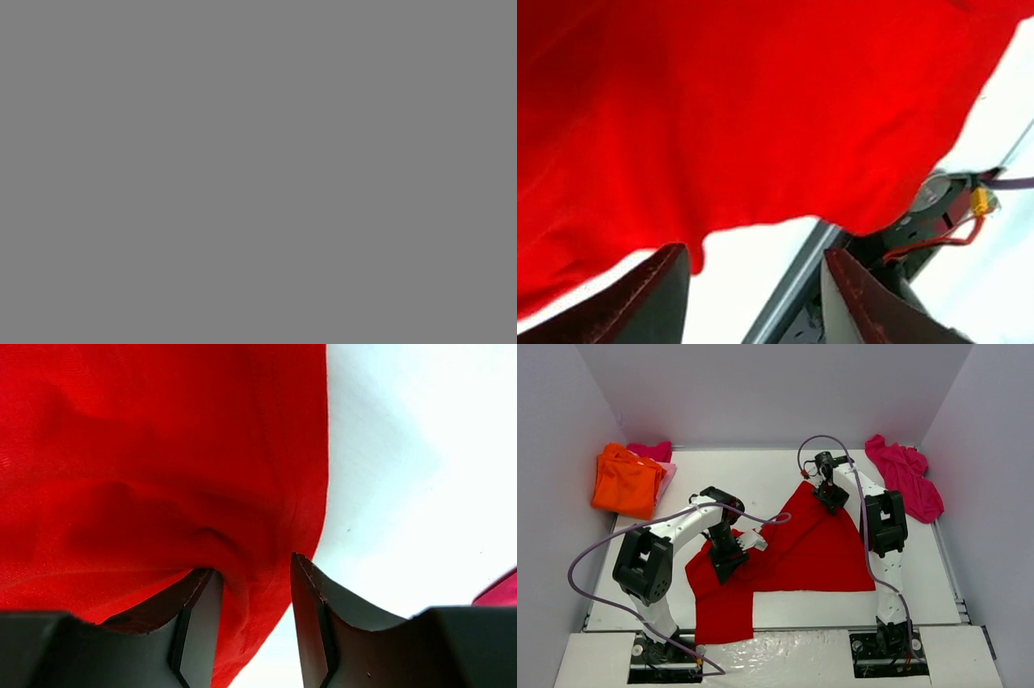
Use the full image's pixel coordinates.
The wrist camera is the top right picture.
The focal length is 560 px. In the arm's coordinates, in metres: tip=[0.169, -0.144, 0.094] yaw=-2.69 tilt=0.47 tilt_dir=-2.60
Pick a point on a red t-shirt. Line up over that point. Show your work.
Red t-shirt: pixel (611, 46)
Where the gripper would land: (662, 98)
Error right in the image ≈ -0.012 m
Error up in the image ≈ 0.025 m
Image right, in the arm's axes = (cos(yaw), sin(yaw)) = (cos(-2.69), sin(-2.69)) = (-0.900, -0.436)
Image up, in the arm's axes = (-sin(yaw), cos(yaw)) = (0.436, -0.900)
Move = error right * image right + error up * image up = -0.012 * (-0.900, -0.436) + 0.025 * (0.436, -0.900) = (0.022, -0.017) m
New position = tip + move = (0.169, -0.144) + (0.022, -0.017) = (0.191, -0.161) m
Distance to move = sqrt(0.022^2 + (-0.017)^2) = 0.028 m
Lined up already (within 0.02 m)? 0.028 >= 0.02, so no
